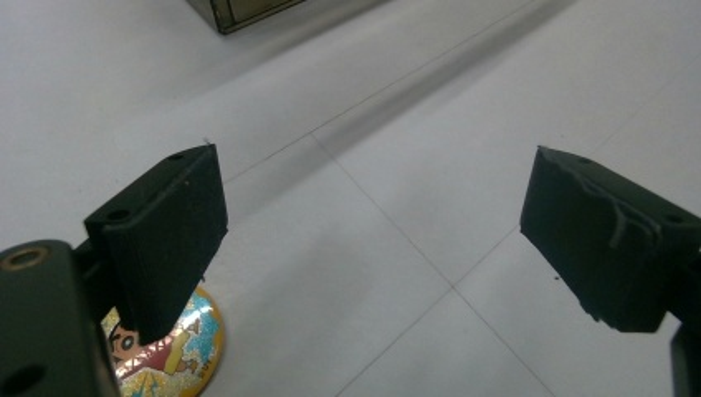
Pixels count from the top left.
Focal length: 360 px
What's the distance to the small round badge at (171, 351) from the camera position, in millimeters? Answer in JSON.
=> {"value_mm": 118}
Estimate, in the real 3D scene, the distance from the small round badge at (171, 351) to pixel (154, 316). [millimeters] Answer in JSON.
=> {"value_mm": 60}
Which object lies further away from the lens, pixel (179, 369) or pixel (695, 187)? Answer in JSON.
=> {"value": "pixel (695, 187)"}
whether pixel (154, 316) is farther from the viewer than pixel (369, 93)
Answer in JSON.
=> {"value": false}
If I'm looking through this camera, how far away is pixel (172, 45), in millimeters? Answer in JSON.
=> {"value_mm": 191}
